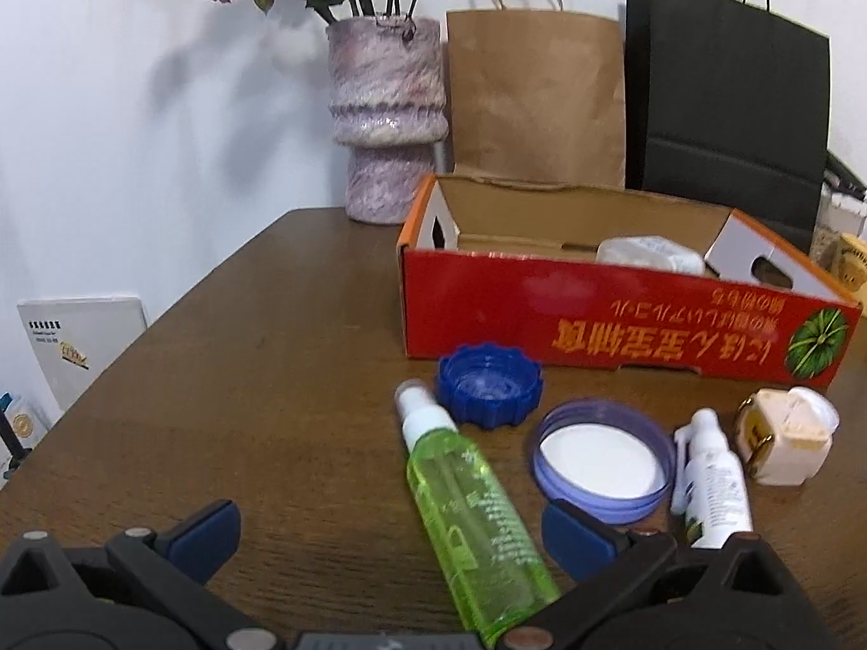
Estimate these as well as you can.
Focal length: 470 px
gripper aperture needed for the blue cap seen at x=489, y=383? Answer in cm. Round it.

Approximately 5 cm

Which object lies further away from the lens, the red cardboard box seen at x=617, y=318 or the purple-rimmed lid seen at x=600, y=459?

The red cardboard box

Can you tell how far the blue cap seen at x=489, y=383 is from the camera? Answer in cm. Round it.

Approximately 24 cm

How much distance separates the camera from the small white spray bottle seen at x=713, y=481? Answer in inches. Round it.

Approximately 6 in

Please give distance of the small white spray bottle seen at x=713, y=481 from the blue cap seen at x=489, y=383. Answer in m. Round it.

Approximately 0.12 m

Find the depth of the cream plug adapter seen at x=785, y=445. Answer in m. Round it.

Approximately 0.17 m

